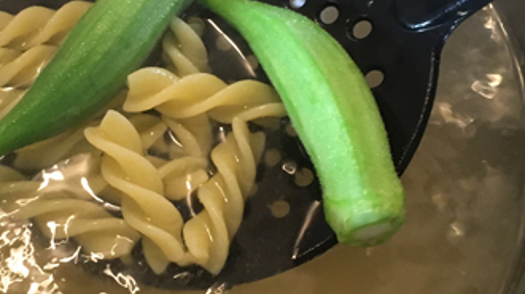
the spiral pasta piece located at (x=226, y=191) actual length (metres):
0.041
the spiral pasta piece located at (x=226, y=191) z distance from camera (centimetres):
25.5
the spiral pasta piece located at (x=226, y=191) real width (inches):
0.4
